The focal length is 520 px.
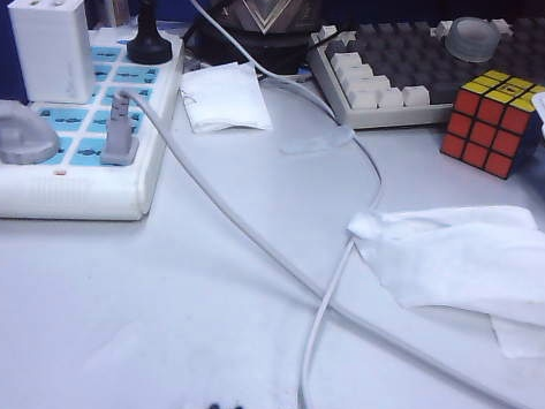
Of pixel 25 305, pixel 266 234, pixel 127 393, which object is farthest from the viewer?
pixel 266 234

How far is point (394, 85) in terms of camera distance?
1.478ft

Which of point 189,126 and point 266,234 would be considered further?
point 189,126

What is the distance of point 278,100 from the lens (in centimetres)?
48.5

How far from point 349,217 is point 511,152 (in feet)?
0.444

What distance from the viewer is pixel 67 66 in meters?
0.373

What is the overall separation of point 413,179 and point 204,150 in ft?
0.531

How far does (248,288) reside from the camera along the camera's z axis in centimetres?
29.4

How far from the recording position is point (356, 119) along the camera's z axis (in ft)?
1.434

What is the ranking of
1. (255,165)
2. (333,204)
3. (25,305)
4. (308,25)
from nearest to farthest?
(25,305), (333,204), (255,165), (308,25)

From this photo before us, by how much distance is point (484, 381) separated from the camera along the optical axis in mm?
252

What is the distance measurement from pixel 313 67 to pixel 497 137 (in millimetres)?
196

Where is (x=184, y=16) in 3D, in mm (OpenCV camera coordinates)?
(-105, -226, 632)

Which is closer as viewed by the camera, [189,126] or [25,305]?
[25,305]

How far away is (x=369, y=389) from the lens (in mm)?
246

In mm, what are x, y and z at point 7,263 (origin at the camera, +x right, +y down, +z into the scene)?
(-151, 34, 302)

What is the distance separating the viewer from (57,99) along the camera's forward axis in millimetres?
389

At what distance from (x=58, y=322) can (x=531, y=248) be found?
264mm

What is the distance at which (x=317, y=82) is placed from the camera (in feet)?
1.697

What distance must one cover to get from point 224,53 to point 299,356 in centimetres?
36.2

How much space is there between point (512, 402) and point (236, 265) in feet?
0.518

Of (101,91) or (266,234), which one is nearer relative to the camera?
(266,234)

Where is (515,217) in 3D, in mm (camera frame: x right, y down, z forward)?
(156, 8, 335)
